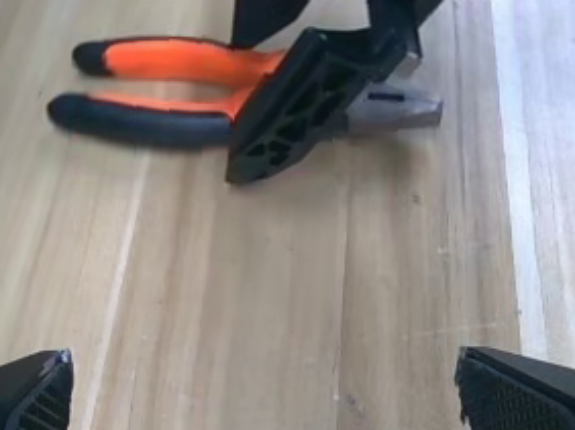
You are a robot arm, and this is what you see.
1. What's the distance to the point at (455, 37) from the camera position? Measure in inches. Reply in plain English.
The range from the camera to the point at (455, 37) is 13.1 inches.
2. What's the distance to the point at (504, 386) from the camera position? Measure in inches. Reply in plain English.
The range from the camera to the point at (504, 386) is 3.8 inches.
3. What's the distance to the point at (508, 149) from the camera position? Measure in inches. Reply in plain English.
The range from the camera to the point at (508, 149) is 11.8 inches.
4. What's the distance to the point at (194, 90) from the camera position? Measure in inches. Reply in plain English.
The range from the camera to the point at (194, 90) is 12.7 inches.
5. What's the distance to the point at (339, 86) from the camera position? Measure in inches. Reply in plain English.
The range from the camera to the point at (339, 86) is 10.2 inches.
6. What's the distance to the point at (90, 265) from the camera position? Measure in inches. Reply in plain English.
The range from the camera to the point at (90, 265) is 10.9 inches.
